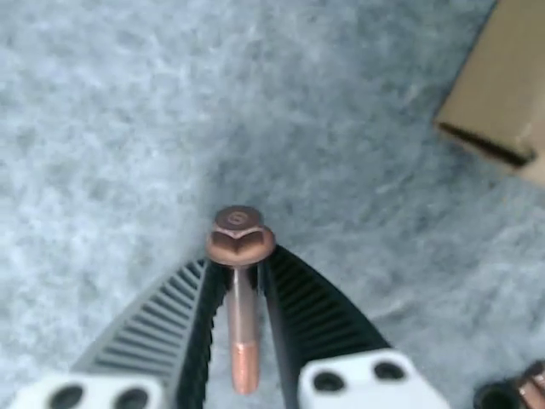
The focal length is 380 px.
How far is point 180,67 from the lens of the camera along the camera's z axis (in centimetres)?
10.8

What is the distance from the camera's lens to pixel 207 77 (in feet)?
0.358

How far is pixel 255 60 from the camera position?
107 mm

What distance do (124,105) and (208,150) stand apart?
0.089ft

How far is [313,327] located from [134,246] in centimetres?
7.2

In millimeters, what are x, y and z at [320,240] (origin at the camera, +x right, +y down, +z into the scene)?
(17, 11, 130)

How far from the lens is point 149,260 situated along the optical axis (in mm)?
133

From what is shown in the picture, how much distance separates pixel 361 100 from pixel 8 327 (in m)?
0.150

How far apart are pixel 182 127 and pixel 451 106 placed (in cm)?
7.8

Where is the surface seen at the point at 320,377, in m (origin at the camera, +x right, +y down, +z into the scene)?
(0.009, 0.033, 0.074)

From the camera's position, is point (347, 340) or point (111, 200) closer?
point (347, 340)

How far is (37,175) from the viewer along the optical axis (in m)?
0.121

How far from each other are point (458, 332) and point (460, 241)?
37 mm

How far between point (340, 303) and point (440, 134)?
0.060 m

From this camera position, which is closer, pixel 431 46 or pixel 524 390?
pixel 431 46

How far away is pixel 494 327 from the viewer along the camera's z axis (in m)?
0.141

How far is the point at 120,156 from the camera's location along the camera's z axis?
0.119 m

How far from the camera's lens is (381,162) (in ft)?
0.393

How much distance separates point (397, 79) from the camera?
109 millimetres

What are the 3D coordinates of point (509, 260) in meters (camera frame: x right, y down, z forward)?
(0.082, 0.018, 0.133)

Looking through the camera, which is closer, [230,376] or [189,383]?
[189,383]
